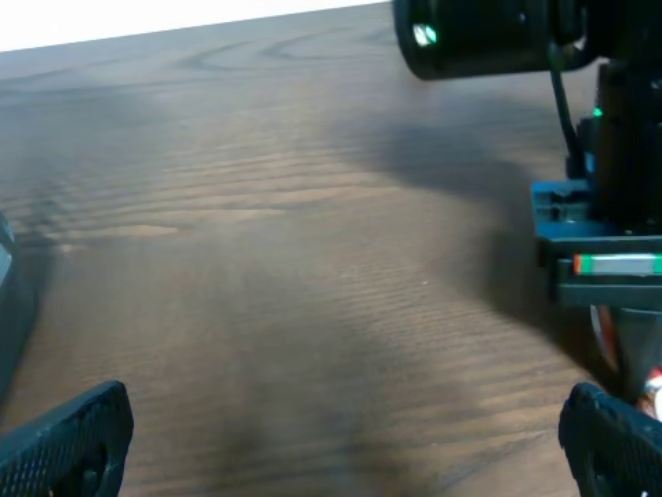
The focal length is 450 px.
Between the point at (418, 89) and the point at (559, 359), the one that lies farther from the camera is the point at (418, 89).
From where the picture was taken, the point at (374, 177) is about 13.1 inches away.
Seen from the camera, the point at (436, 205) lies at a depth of 12.2 inches.
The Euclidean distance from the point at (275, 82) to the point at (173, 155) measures 5.3 inches.
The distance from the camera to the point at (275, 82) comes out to 17.0 inches.
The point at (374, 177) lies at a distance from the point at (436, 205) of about 2.0 inches.
